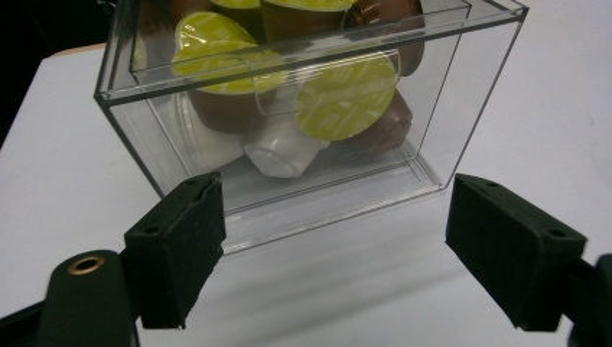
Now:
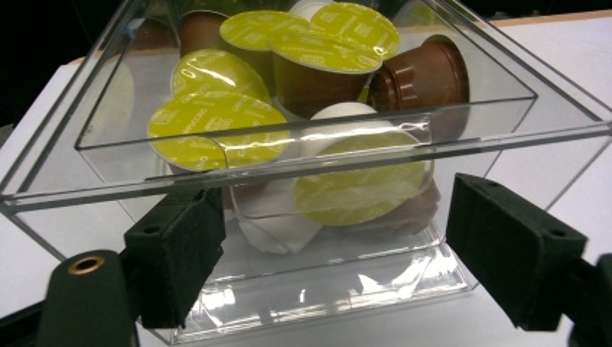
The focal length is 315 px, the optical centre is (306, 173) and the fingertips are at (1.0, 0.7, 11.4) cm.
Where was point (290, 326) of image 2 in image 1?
[297, 235]
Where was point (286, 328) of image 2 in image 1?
[293, 237]
